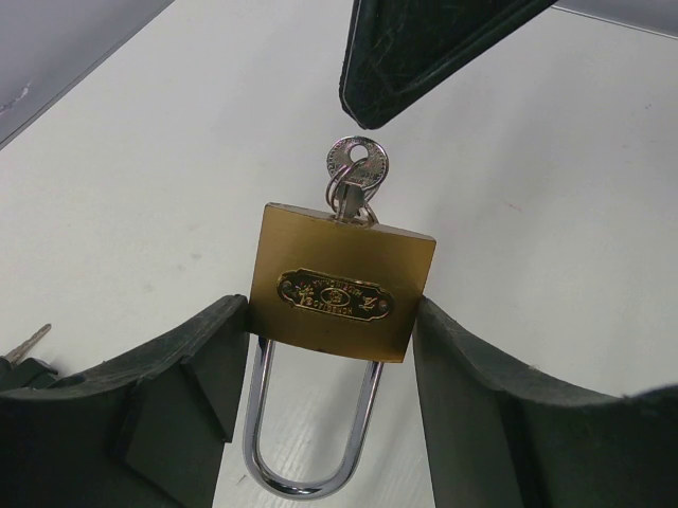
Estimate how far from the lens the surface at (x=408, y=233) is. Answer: 13.4 cm
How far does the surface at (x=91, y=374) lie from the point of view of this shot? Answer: 7.9 cm
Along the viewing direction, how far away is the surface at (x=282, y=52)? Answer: 47.6 cm
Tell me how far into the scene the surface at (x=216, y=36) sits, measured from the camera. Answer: 49.4 cm
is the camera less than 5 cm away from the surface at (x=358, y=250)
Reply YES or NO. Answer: NO
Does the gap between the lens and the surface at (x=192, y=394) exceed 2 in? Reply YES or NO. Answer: YES
